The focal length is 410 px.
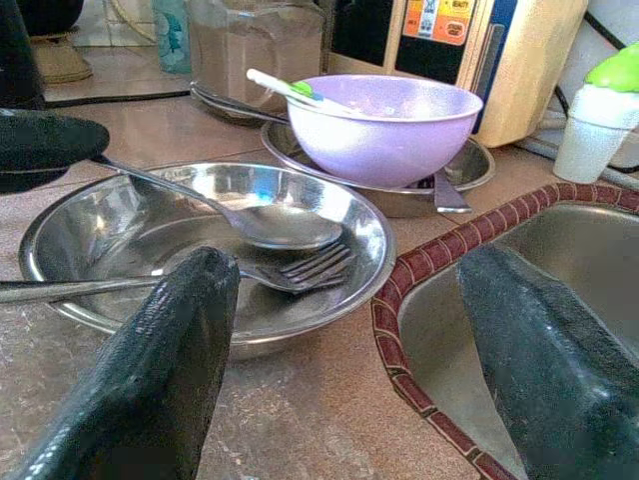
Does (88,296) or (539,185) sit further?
(539,185)

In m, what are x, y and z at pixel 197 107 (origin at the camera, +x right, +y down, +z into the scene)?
(-0.137, -0.142, 0.450)

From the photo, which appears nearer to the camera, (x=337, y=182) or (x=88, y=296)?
(x=88, y=296)

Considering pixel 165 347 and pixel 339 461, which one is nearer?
pixel 165 347

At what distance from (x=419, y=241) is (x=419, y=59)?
0.205 meters

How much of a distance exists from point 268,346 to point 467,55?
12.26 inches

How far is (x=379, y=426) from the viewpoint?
0.144m

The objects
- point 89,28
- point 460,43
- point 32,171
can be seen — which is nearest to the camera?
point 32,171

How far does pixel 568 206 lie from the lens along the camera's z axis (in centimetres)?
35.0

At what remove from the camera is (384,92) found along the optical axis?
0.347 m

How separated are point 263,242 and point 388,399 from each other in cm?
10.4

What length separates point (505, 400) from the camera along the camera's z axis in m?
0.079

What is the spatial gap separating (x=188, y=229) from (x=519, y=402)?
0.643 ft

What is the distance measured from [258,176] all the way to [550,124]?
1.179 ft

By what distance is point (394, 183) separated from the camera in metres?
0.278

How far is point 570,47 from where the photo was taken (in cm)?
41.3

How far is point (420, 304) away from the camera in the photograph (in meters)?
0.246

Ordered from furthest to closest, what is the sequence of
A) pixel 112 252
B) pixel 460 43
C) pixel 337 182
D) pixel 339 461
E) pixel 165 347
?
pixel 460 43, pixel 337 182, pixel 112 252, pixel 339 461, pixel 165 347

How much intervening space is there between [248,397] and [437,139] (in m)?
0.189

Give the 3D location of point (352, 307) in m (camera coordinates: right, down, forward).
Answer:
(0.012, 0.027, 0.149)

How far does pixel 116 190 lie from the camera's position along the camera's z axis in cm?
21.6

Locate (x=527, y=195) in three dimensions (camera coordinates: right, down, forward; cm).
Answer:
(17.4, -3.3, 33.4)

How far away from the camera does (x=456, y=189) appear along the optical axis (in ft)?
0.829
